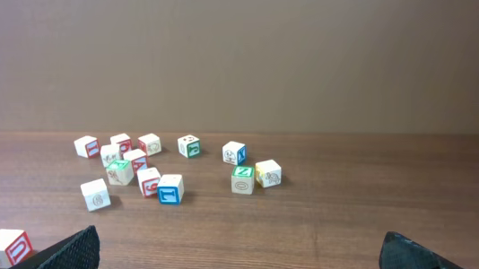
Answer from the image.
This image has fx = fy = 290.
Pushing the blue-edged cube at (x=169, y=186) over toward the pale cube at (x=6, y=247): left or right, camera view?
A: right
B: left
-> B
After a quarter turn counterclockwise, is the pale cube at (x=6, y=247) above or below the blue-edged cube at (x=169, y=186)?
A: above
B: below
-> B
